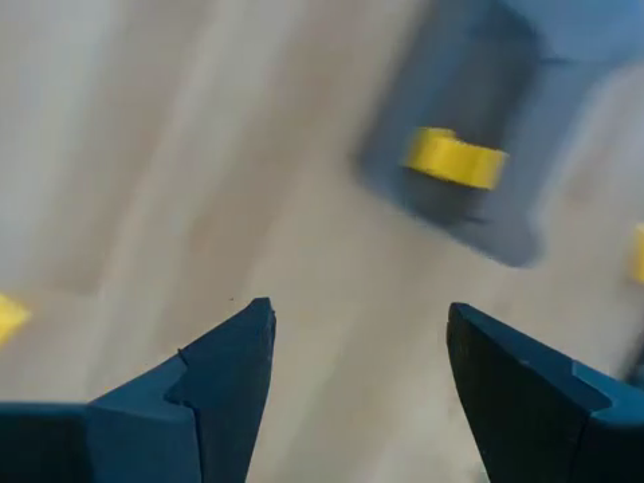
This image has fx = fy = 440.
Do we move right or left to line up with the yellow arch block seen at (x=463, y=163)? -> right
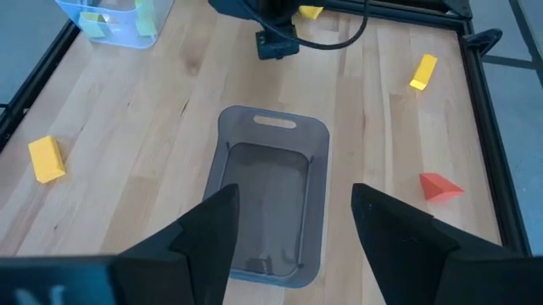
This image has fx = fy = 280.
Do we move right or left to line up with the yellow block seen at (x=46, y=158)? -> left
